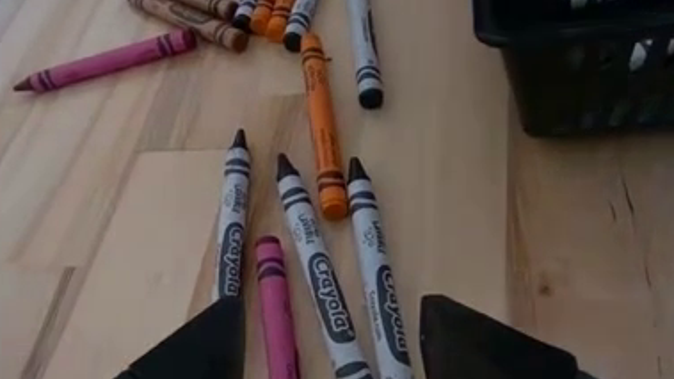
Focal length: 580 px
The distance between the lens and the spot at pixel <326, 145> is 19.3 centimeters.
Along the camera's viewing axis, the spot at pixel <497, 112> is 19.3 centimeters out.
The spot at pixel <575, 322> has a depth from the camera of 14.8 centimeters.
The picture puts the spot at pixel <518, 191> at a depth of 17.4 centimeters.
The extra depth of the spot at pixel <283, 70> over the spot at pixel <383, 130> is 3.1 centimeters.
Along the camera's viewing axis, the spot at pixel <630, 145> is 17.5 centimeters out.
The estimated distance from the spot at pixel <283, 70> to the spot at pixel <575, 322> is 14.1 centimeters.
